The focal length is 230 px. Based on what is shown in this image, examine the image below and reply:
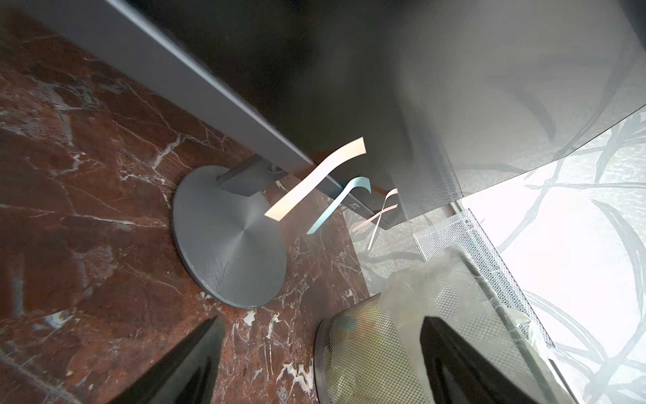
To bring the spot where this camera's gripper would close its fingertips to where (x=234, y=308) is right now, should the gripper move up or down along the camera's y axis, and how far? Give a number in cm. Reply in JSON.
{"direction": "down", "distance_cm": 7.1}

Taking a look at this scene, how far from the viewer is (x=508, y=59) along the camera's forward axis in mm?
118

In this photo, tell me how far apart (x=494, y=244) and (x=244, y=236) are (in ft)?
2.50

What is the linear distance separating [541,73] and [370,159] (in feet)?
0.37

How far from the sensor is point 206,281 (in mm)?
241

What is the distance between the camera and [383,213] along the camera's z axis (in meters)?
0.35

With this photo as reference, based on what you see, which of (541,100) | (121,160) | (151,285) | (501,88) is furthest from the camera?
(121,160)

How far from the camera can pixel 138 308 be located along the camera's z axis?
0.19 metres

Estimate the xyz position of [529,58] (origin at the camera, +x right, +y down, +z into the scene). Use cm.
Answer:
(11.3, -7.2, 12.3)

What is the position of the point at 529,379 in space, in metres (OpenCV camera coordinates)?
(0.204, 0.164, 0.222)

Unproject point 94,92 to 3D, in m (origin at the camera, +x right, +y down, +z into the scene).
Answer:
(-0.237, -0.106, 0.236)

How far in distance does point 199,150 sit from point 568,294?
92.8cm

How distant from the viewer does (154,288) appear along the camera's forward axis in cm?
20.6

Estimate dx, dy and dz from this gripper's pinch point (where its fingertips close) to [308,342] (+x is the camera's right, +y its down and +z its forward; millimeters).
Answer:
(-21, 165, 273)

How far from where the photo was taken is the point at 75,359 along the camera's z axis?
0.15 meters

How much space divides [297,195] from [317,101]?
6.4 centimetres

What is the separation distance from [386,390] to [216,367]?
11.54 inches

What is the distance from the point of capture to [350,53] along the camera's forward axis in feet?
0.27

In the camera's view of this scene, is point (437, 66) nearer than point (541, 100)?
Yes

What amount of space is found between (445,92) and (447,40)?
0.120ft

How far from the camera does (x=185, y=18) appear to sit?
0.06 metres

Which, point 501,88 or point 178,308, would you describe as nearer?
point 501,88

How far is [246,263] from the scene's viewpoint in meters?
0.30

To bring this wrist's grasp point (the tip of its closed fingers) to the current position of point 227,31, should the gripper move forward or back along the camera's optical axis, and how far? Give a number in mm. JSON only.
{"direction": "back", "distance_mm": 32}

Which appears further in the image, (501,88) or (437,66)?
(501,88)

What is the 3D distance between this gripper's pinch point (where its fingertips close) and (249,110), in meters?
0.09

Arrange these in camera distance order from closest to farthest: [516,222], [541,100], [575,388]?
[541,100]
[575,388]
[516,222]
